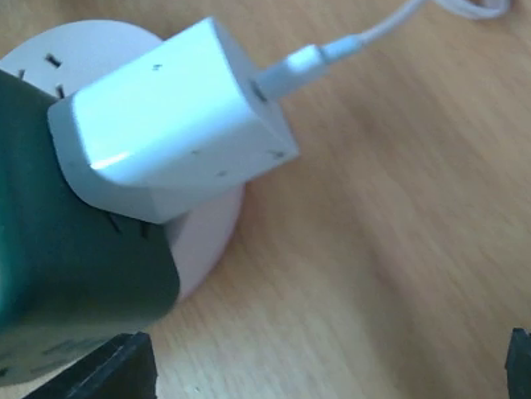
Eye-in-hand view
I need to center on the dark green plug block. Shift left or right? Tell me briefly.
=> Left, that's it.
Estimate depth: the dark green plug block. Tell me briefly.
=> 87 millimeters.
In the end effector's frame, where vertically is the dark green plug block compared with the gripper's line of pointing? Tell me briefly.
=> Nudge it 19 millimeters up.
